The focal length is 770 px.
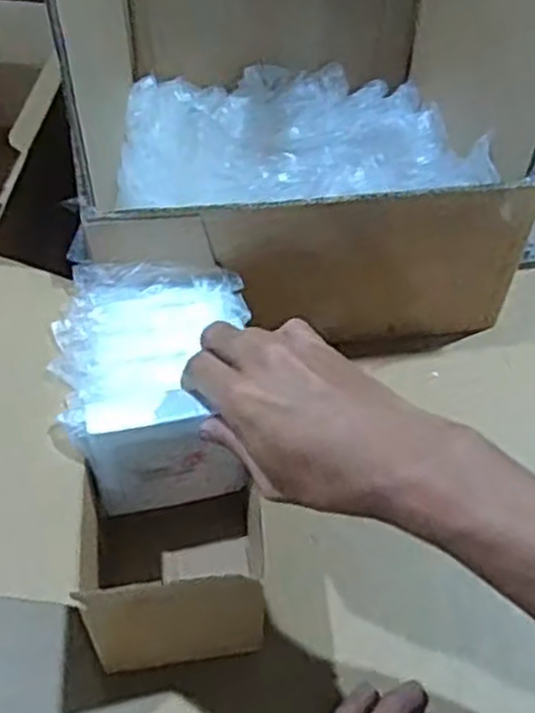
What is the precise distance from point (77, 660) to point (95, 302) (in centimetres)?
20.7

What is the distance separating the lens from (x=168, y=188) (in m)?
0.61

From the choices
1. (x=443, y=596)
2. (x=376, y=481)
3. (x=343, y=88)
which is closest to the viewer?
(x=376, y=481)

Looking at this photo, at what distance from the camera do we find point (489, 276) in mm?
559

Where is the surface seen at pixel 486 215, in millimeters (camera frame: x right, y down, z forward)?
(147, -95, 509)

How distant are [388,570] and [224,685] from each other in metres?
0.12

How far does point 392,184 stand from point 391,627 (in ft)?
1.10

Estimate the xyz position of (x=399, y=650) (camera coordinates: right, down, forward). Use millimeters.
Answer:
(77, 169, 471)

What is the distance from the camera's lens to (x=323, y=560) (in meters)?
0.50

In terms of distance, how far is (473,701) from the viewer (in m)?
0.45

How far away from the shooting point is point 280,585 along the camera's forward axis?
483 millimetres

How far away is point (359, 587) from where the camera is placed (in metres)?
0.49

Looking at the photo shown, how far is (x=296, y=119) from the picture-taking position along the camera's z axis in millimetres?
695

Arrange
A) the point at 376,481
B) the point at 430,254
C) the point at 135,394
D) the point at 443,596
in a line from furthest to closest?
the point at 430,254
the point at 443,596
the point at 135,394
the point at 376,481

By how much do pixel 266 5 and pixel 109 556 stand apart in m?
0.49

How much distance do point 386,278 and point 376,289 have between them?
0.01 m

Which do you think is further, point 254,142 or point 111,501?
point 254,142

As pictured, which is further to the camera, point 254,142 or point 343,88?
point 343,88

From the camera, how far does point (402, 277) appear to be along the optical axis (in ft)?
1.82

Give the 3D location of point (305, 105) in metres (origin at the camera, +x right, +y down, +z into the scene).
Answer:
(0.036, -0.238, 0.711)

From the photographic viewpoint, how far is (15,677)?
452 mm
